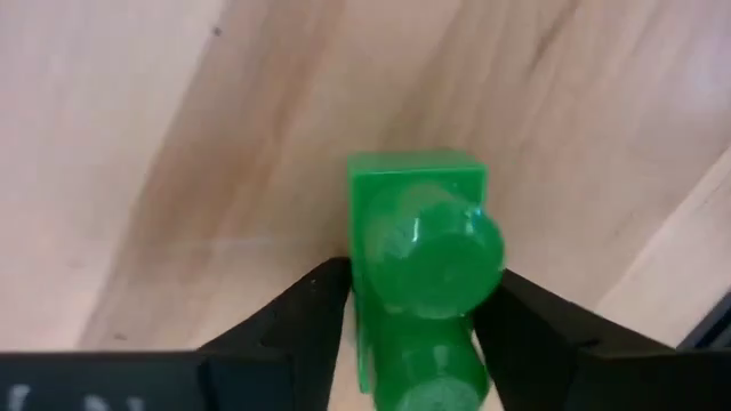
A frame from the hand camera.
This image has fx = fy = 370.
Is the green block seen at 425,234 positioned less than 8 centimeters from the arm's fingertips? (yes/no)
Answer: Yes
